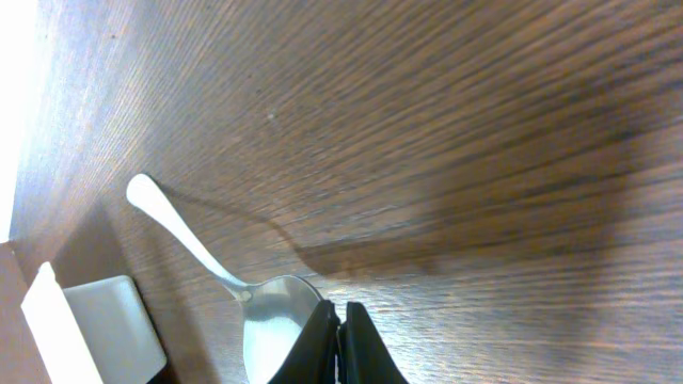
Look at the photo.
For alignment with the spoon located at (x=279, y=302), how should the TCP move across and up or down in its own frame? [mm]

left: 26, down: 34

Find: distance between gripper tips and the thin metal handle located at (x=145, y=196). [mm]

175

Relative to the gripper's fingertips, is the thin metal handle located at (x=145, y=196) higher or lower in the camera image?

higher

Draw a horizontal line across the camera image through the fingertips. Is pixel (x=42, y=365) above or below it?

below

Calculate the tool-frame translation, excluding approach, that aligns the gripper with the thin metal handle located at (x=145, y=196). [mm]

left: 122, down: 22

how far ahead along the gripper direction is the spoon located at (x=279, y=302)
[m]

0.043

